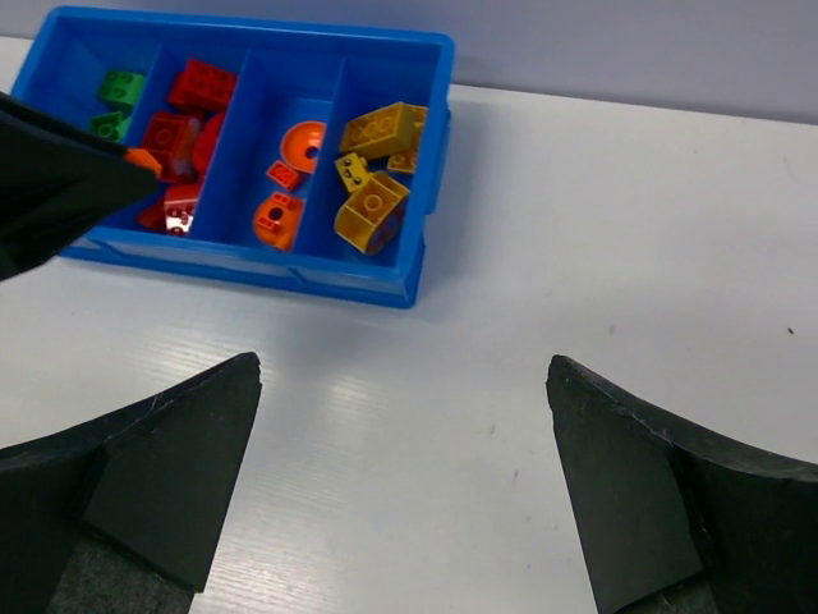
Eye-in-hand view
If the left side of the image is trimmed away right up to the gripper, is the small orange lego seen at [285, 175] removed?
Yes
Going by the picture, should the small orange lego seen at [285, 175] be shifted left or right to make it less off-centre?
Right
